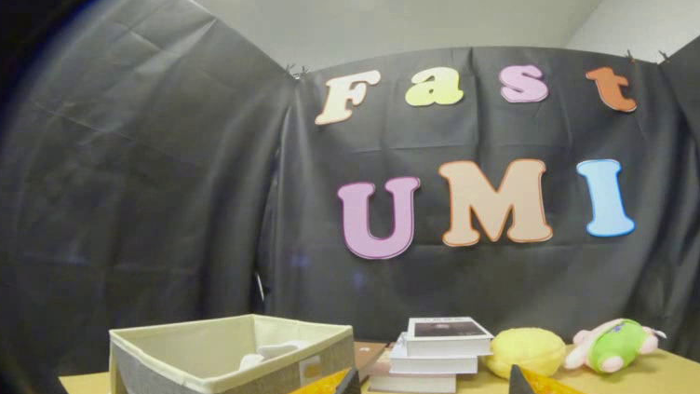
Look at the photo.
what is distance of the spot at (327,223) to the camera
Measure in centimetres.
About 113.2 cm from the camera.
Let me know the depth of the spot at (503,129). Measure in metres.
Maybe 0.967 m.
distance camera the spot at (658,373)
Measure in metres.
I'd say 0.239 m.
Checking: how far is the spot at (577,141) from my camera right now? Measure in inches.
33.2 in or so.
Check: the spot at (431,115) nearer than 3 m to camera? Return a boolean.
True
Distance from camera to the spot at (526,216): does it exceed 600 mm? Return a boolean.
True
